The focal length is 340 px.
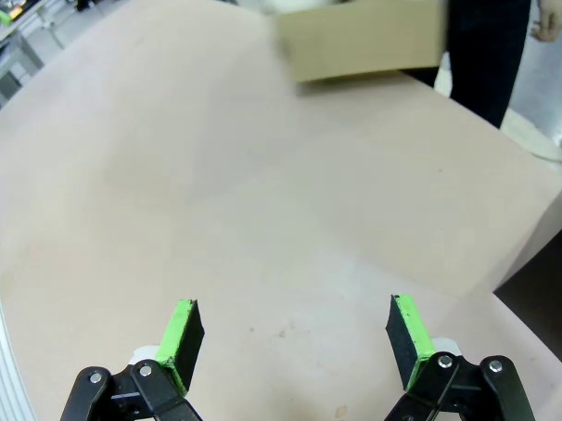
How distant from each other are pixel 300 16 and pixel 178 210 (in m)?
0.237

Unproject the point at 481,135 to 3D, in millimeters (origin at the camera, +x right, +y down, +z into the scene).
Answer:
(215, -81, 314)

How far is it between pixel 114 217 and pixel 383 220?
29.5 cm

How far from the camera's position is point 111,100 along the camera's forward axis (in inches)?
19.31

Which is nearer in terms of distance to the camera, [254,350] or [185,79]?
[254,350]

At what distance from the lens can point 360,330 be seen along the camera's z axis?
0.253m

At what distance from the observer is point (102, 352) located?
28.6 centimetres

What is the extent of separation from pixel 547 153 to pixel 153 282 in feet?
5.605

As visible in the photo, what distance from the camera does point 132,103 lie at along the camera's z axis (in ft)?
1.537

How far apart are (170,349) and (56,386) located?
309mm

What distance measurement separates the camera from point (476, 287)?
0.806 feet

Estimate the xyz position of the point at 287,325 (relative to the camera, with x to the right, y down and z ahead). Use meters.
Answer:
(0.006, 0.094, 0.267)

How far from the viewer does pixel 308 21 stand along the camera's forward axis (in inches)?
12.00

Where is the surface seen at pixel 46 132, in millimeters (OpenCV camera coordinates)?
(-430, -147, 507)

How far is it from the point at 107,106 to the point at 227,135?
0.844 feet

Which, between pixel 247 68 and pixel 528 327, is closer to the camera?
pixel 528 327

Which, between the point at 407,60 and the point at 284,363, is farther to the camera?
the point at 407,60

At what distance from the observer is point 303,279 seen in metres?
0.284

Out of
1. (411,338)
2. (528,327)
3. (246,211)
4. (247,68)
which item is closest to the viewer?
(411,338)

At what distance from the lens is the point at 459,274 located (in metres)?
0.254

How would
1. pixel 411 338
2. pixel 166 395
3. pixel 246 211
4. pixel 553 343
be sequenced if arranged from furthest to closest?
pixel 246 211 → pixel 553 343 → pixel 411 338 → pixel 166 395

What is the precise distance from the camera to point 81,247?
0.356 m

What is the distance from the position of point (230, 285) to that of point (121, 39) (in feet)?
2.029
